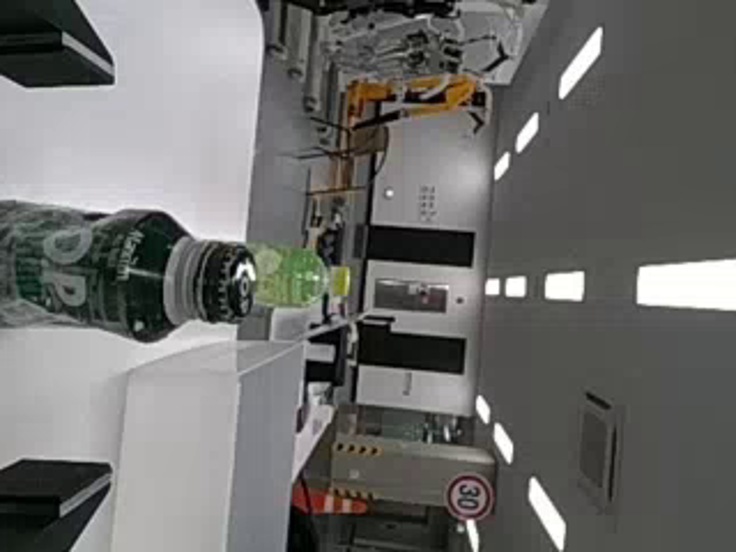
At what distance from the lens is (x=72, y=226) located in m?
0.218

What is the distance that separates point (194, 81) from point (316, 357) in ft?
4.123

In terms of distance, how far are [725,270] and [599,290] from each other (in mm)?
1893

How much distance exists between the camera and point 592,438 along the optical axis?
442.8 cm

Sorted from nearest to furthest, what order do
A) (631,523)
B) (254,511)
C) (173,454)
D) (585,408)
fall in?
(173,454)
(254,511)
(631,523)
(585,408)

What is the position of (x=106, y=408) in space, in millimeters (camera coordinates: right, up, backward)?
(-199, -101, -372)

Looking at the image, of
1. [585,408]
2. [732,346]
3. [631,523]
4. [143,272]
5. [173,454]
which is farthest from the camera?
[585,408]

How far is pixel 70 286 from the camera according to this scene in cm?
20.8

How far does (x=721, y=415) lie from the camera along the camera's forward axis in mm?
2723

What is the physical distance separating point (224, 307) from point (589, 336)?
16.516 feet

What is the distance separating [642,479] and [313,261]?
3860 millimetres

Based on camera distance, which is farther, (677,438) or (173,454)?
(677,438)

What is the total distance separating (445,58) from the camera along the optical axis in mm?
4062

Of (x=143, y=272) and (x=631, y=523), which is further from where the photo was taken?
(x=631, y=523)

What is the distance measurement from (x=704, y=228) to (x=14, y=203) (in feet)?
11.781

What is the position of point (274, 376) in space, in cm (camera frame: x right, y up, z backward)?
(-11.8, -12.7, -62.7)

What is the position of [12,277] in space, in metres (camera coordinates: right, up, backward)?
(-0.154, 0.000, -0.210)

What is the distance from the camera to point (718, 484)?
2.689 metres

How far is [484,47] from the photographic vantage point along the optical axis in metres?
4.036

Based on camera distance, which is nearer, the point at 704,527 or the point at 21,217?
the point at 21,217

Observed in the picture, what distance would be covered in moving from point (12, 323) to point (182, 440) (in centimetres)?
19.1

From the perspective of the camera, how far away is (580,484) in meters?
4.581

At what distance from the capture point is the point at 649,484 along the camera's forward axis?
133.63 inches
